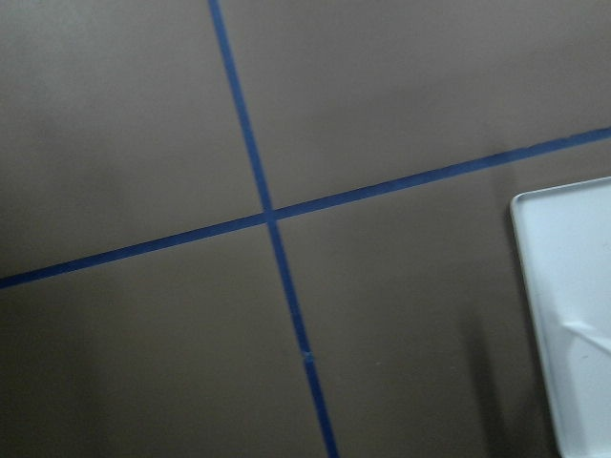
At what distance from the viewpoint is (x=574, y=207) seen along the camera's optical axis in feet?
1.245

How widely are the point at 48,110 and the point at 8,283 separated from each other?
17.8 centimetres

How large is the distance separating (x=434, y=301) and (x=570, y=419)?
0.156m

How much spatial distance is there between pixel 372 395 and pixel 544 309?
169 millimetres

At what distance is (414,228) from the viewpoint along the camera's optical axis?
39.7 centimetres

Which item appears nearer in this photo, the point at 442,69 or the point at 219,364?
the point at 442,69

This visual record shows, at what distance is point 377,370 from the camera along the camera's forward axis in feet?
1.332

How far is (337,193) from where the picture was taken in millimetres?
403

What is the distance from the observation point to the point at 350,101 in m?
0.399

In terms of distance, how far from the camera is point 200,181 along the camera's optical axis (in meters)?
0.418

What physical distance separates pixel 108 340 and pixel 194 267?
114 mm

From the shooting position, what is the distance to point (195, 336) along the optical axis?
0.425 m

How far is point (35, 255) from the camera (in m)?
0.440

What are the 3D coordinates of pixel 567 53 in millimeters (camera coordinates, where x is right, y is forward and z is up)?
(223, 376, 152)

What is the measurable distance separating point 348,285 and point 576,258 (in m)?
0.196

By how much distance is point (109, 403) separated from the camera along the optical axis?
17.22 inches

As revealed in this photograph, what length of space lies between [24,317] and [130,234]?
0.141 m

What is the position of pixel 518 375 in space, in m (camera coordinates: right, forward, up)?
(0.188, 0.392, -0.127)

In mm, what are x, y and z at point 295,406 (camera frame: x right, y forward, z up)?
(-10, 416, -164)

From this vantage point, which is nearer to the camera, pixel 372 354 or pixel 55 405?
pixel 372 354

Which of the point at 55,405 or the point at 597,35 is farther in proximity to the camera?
the point at 55,405
